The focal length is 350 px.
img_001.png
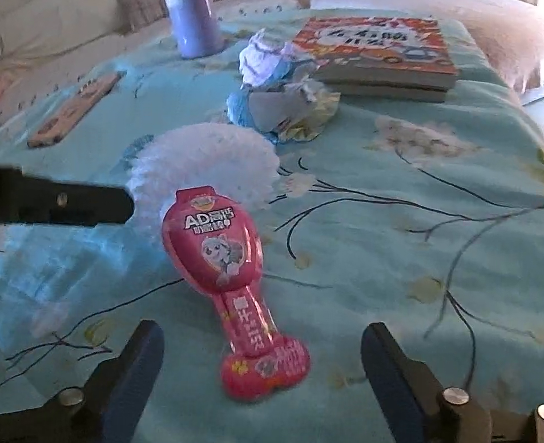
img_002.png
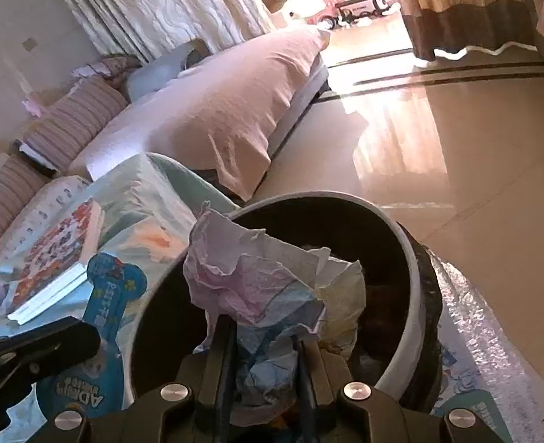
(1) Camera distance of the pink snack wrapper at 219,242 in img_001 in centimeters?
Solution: About 15.5cm.
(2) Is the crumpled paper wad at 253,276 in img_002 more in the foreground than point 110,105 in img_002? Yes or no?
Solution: Yes.
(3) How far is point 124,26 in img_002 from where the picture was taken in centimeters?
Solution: About 210.9cm.
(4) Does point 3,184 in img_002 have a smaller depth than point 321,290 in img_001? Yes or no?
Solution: No.
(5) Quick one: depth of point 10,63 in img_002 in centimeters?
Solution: About 180.1cm.
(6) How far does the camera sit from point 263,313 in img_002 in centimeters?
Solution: About 10.0cm.
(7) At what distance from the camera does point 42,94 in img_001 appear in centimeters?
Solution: About 111.0cm.
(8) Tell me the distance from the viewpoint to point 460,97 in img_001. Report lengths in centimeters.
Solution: About 25.5cm.
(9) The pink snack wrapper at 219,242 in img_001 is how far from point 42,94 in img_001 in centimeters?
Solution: About 140.0cm.
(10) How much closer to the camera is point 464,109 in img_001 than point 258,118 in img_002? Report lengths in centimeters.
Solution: 96.3cm.
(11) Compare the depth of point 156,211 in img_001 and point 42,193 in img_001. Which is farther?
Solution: Point 156,211 in img_001.
